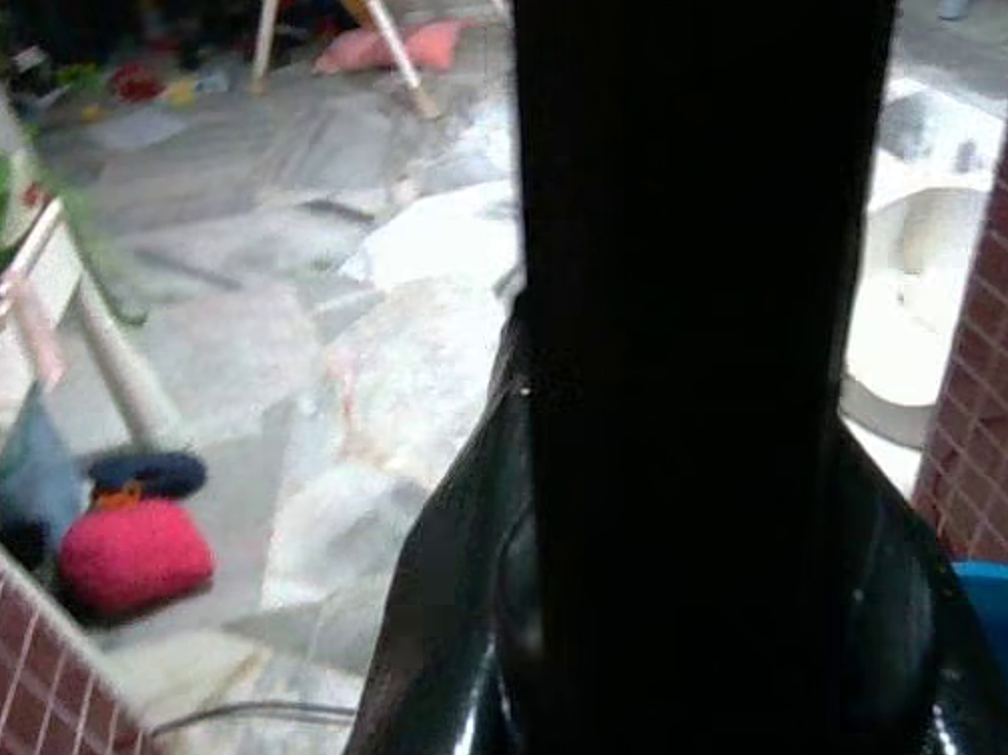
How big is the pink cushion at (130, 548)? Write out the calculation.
True size ≈ 12.2 cm
Edges: (117, 509), (150, 603)
Apparent size = √((150 − 117)² + (603 − 509)²) = 100 px
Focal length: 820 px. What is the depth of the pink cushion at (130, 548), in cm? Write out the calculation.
Distance = focal length × true size / apparent size = 820 × 12.2 / 100 = 100.0 cm
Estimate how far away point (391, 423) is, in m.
1.19
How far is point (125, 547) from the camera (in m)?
0.97
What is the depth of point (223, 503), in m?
1.10
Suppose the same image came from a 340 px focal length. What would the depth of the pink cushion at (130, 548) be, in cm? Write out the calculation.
Distance = focal length × true size / apparent size = 340 × 12.2 / 100 = 41.5 cm
